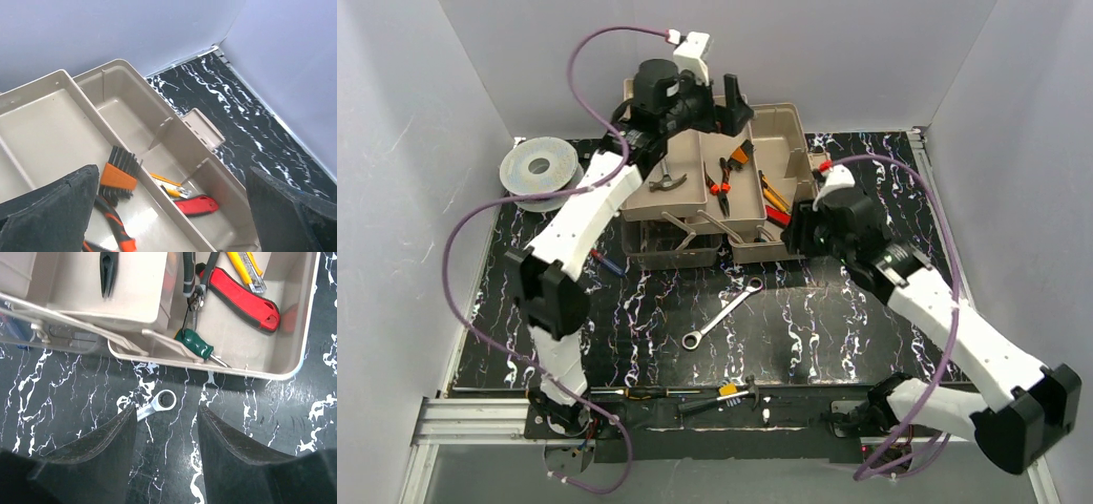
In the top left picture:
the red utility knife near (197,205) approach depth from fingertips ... 14 cm
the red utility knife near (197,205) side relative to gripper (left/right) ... right
